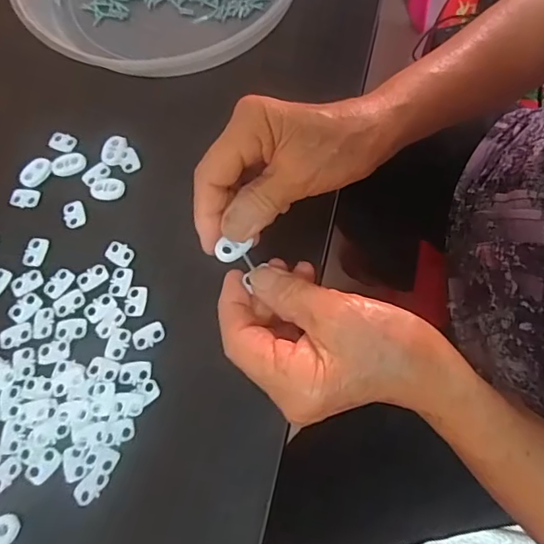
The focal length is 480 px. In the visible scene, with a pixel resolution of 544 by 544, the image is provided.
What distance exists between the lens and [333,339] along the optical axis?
0.783 feet

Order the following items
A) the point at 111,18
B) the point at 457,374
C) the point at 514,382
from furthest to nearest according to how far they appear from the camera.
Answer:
the point at 111,18
the point at 514,382
the point at 457,374

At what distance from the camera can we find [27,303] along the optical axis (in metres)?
0.356

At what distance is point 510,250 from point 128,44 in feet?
1.130

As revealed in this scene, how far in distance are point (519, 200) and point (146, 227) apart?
0.269 m

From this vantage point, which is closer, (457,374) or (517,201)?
(457,374)

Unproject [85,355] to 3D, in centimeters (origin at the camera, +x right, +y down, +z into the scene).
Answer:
(-10.9, 4.6, 34.2)

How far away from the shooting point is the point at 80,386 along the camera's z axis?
33.6 centimetres

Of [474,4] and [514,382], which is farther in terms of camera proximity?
[474,4]

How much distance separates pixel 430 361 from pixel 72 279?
0.238 metres

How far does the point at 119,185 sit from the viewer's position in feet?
1.187

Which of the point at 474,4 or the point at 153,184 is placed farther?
the point at 474,4

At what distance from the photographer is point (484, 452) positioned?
0.259 m

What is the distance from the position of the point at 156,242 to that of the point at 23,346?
97 millimetres

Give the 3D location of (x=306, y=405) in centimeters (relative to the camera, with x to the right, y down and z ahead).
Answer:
(1.9, 5.8, 23.5)

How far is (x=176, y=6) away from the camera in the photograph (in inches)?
15.52

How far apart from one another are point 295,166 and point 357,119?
0.142ft

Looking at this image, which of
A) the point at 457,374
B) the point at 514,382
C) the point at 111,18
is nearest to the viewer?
the point at 457,374

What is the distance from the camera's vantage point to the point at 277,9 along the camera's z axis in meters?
0.342

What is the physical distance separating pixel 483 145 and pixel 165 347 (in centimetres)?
35.9

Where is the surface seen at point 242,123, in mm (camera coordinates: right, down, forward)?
(-14, -79, 252)

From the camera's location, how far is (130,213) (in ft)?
1.175

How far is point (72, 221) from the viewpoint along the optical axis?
1.197ft
